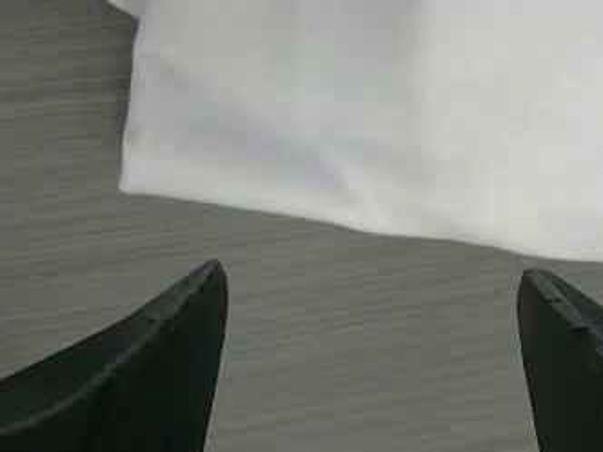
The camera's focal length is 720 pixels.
Where along the depth axis is point x=315, y=146, counting from the camera? Reply in plain English. 222 millimeters, roughly.
Using depth, how far is point x=315, y=146 from point x=20, y=131? Reply in plain English. My estimate is 96 millimeters.
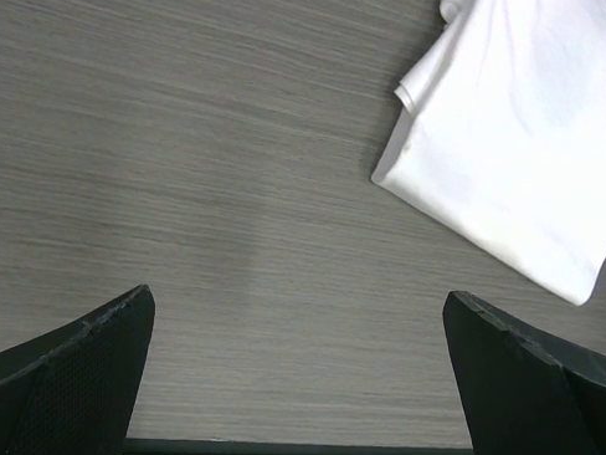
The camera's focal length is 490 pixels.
Where along the depth axis is point x=78, y=428, counting from the camera? Reply in plain English. 99 millimeters, roughly.
Using depth, how far is point x=99, y=282 from point x=31, y=142? Reply in plain English. My estimate is 94 millimeters.
